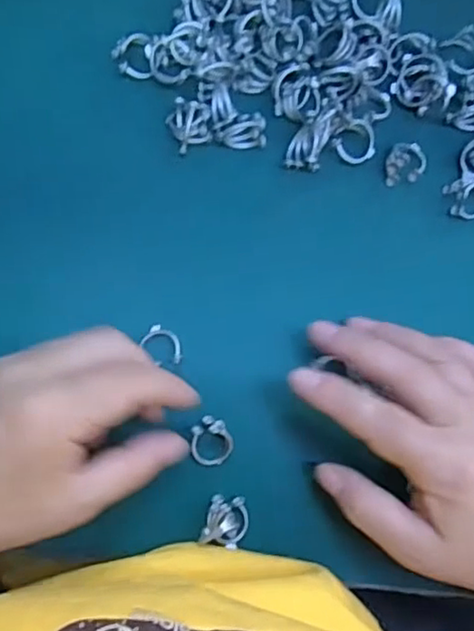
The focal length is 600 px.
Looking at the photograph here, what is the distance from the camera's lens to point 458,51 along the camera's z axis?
0.352 m

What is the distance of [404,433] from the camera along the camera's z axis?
10.28 inches

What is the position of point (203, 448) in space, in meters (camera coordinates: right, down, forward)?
(-0.017, 0.067, 0.300)

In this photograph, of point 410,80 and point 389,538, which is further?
point 410,80

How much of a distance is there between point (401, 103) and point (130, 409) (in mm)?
224

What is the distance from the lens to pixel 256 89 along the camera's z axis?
0.327 metres

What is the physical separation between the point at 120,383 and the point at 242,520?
10.6cm

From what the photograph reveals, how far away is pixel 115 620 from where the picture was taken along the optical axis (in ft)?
0.602

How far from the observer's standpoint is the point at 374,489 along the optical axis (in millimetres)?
281

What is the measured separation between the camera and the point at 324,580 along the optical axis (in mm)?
272

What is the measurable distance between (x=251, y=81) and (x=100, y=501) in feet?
0.734

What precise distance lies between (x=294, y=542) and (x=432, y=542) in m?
0.069

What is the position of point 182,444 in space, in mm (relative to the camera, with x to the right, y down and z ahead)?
(-25, 59, 271)

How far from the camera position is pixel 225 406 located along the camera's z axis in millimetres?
318

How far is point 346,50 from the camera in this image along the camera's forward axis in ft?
1.082

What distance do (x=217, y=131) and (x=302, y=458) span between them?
17.6cm

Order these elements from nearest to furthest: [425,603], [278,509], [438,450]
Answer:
[438,450], [278,509], [425,603]

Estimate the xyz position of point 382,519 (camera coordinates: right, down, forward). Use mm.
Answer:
(66, 93, 273)

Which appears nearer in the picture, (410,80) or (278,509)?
(278,509)

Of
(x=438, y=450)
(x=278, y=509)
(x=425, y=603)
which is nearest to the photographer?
(x=438, y=450)

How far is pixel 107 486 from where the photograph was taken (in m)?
0.248

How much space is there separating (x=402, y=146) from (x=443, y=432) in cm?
15.6
